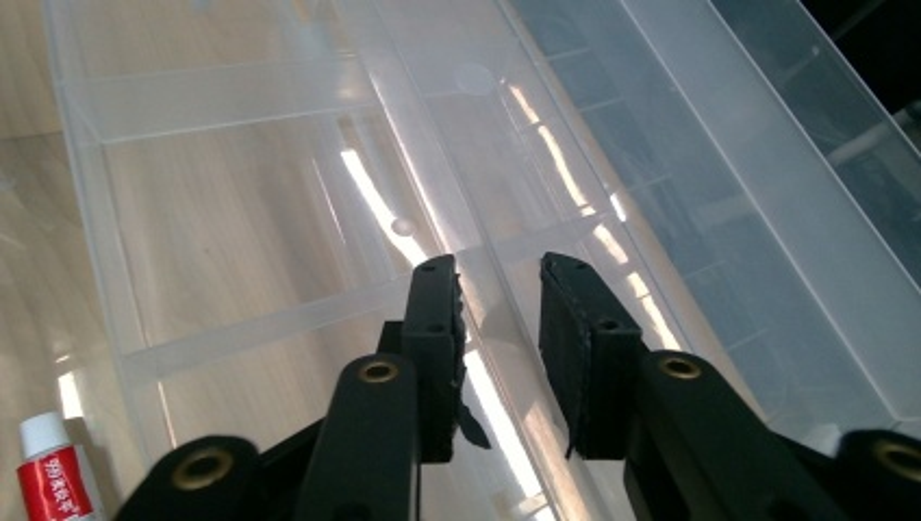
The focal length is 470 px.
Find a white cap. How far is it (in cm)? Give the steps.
Position in the image: (42, 435)
Opposite edges: (35, 418), (47, 451)
Size in the image = √((47 − 35)² + (451 − 418)²) = 35 px
True size ≈ 1.5 cm
Distance from the camera = focal length × true size ÷ size in the image = 470 × 1.5 ÷ 35 = 20.1 cm
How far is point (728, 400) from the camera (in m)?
0.06
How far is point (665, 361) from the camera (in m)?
0.07
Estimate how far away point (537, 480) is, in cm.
26.7
